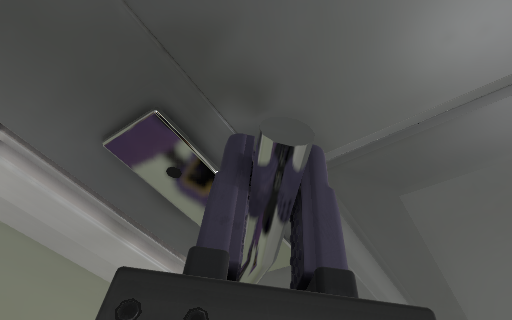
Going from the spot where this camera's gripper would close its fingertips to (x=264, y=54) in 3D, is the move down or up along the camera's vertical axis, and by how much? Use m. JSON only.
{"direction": "up", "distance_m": 0.042}

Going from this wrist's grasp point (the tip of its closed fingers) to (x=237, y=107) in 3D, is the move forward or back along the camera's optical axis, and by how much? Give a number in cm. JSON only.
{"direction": "forward", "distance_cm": 2.3}

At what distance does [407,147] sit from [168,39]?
0.133 metres

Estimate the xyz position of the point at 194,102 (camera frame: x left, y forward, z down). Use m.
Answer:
(0.029, 0.153, -0.027)

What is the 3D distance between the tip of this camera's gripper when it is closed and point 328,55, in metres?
0.047

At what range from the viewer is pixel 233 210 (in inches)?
3.72

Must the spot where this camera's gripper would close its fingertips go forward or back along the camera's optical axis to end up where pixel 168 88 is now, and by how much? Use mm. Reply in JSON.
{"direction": "forward", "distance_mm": 19}

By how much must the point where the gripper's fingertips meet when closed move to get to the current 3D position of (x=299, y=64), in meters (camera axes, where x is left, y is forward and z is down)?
(-0.011, 0.007, -0.038)

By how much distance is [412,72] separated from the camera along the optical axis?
0.136 meters

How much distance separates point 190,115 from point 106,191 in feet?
0.281

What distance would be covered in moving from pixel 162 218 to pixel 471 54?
0.626 ft

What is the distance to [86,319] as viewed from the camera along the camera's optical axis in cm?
34.0

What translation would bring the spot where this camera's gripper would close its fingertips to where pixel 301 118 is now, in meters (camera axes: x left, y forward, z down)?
(-0.015, 0.025, -0.018)

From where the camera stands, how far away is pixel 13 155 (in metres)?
0.179

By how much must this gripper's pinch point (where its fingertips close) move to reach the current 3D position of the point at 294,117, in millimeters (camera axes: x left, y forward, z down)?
(-11, 25, -18)

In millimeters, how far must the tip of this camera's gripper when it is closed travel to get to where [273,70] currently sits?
38

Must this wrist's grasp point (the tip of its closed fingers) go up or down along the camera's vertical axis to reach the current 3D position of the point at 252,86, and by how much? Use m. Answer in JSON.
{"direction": "up", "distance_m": 0.031}

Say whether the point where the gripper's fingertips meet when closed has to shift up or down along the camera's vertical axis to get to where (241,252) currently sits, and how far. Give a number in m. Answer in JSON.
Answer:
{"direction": "down", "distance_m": 0.028}

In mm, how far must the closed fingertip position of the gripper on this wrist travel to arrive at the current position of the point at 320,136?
41

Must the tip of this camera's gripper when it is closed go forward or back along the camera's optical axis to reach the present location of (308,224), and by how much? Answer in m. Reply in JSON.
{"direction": "back", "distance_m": 0.035}
